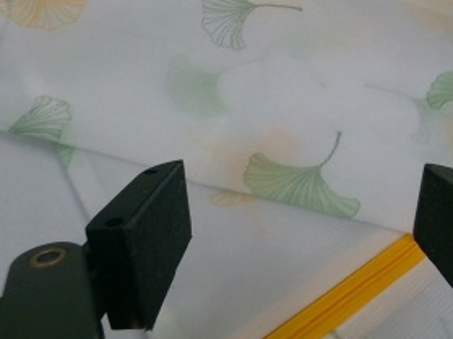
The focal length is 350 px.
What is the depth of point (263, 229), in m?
0.16
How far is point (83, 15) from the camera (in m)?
0.24
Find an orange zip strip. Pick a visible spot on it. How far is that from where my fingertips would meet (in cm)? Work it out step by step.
Where the fingertips would meet: at (294, 179), depth ≈ 10.8 cm
Orange zip strip: at (325, 312), depth ≈ 13.8 cm
Ahead = object depth - fingertip depth = 13.8 - 10.8 = 3.0 cm
Right of the fingertips ≈ 1.3 cm
Down from the fingertips ≈ 5.1 cm
Total distance = sqrt(ahead^2 + right^2 + down^2) = sqrt(3.0^2 + 1.3^2 + 5.1^2) = 6.1 cm
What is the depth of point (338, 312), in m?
0.14
